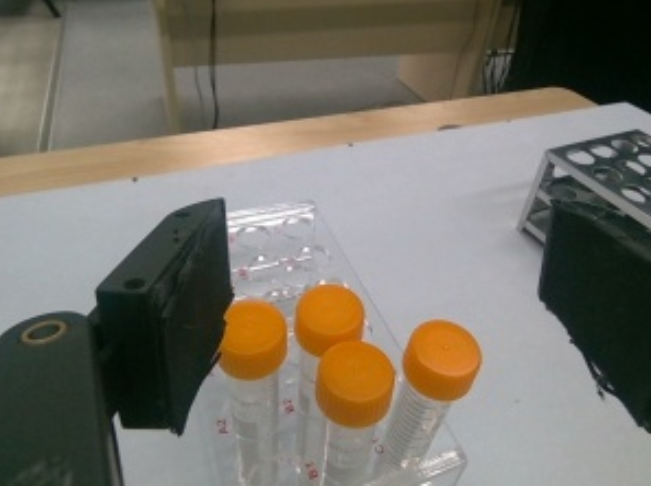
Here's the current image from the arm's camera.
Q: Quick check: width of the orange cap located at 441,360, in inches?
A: 0.8 in
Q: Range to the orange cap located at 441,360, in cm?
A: It's about 13.2 cm away.
